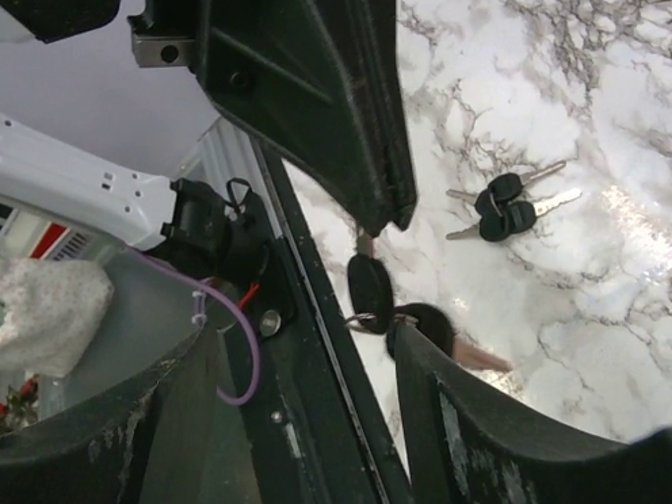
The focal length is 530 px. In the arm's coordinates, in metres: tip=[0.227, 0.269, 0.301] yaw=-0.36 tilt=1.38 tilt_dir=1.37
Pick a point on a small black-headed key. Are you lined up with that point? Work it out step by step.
Small black-headed key: at (369, 291)
Where the gripper would land if lowered straight down: (591, 439)
Offset right in the picture ≈ 0.013 m, ignoring height (the point only appears left of the landing spot because of the viewpoint)
Offset up in the picture ≈ 0.013 m
Picture right, in the arm's axes = (cos(yaw), sin(yaw)) = (cos(-0.36), sin(-0.36)) = (0.936, -0.352)
Picture up, in the arm's axes = (-sin(yaw), cos(yaw)) = (0.352, 0.936)
Move = offset right × picture right + offset up × picture up = 0.013 × (0.936, -0.352) + 0.013 × (0.352, 0.936) = (0.017, 0.008) m
New position = tip + move = (0.227, 0.269) + (0.017, 0.008) = (0.244, 0.277) m
Distance to move = √(0.017² + 0.008²) = 0.019 m
Lined up (within 0.02 m)? 0.019 < 0.02, so yes
